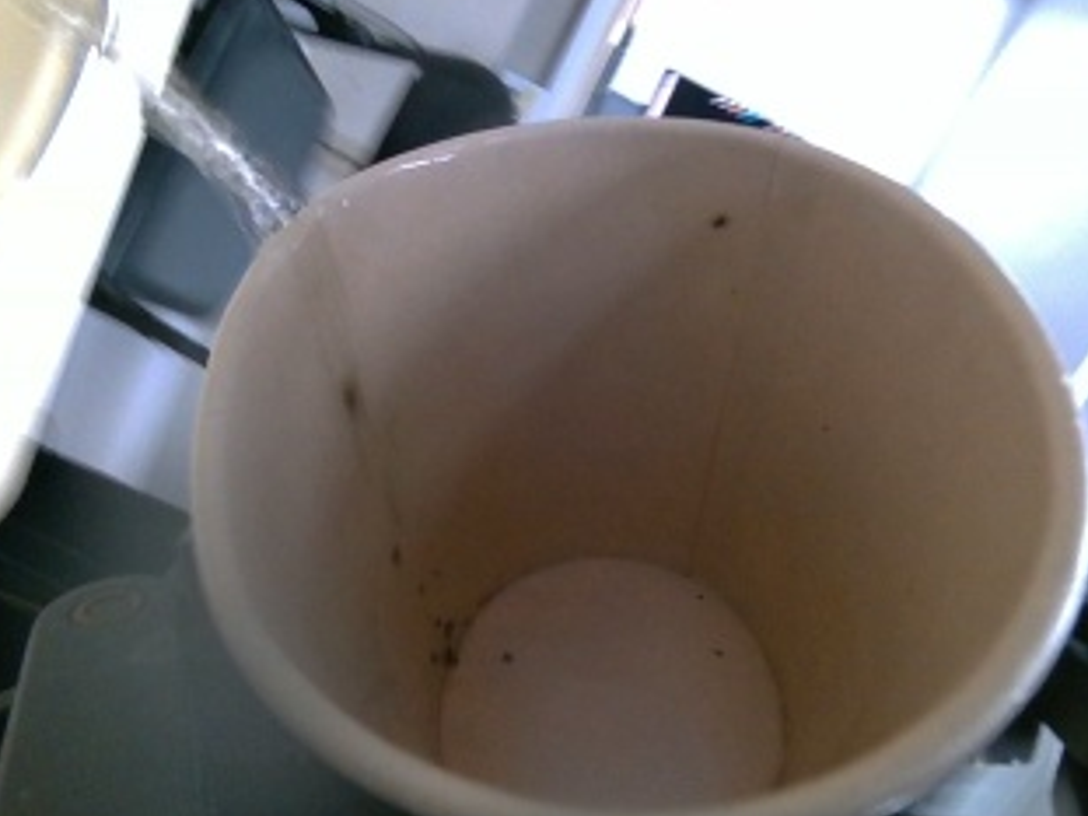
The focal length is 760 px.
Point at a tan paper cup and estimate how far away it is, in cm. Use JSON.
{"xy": [641, 492], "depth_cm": 16.2}
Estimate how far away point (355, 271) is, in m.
0.092
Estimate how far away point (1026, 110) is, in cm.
181.3
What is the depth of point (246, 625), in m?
0.061
